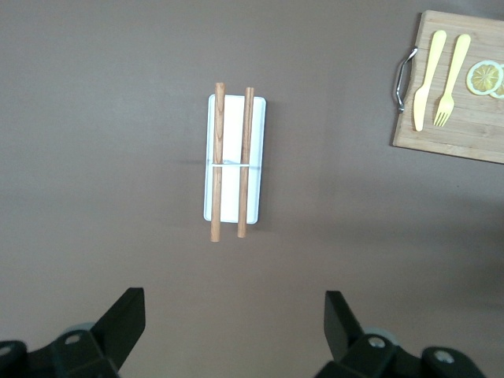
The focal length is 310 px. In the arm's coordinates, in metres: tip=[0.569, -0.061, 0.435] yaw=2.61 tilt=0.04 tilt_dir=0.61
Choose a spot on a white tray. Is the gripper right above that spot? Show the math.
White tray: at (233, 102)
Going straight down, the gripper lands at: (252, 198)
Gap right in the image ≈ -0.031 m
Gap up in the image ≈ 0.175 m
Image right, in the arm's axes = (cos(yaw), sin(yaw)) = (cos(2.61), sin(2.61)) = (-0.862, 0.507)
Image up, in the arm's axes = (-sin(yaw), cos(yaw)) = (-0.507, -0.862)
Move = gap right · image right + gap up · image up = -0.031 · (-0.862, 0.507) + 0.175 · (-0.507, -0.862) = (-0.062, -0.167) m
New position = tip + move = (0.569, -0.061) + (-0.062, -0.167) = (0.507, -0.228) m
Length of the move = √((-0.062)² + (-0.167)²) = 0.178 m
Lined up (within 0.02 m)? 0.178 ≥ 0.02, so no
